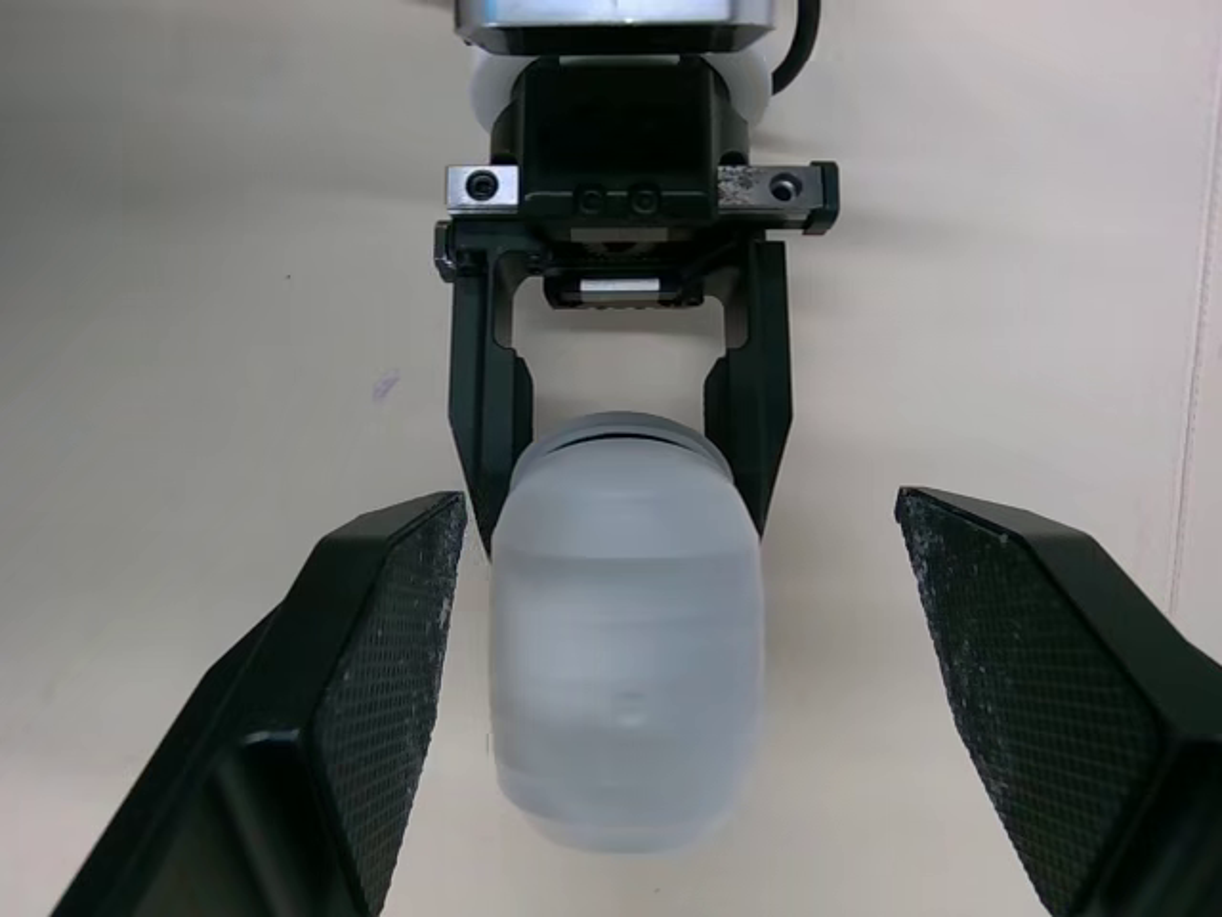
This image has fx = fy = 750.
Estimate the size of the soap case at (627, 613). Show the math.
Physical size: about 7.1 cm
Edges: (627, 413), (627, 851)
Apparent size = 851 - 413 = 438 px
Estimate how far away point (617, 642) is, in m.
0.111
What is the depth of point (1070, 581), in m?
0.069
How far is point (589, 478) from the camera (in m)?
0.121
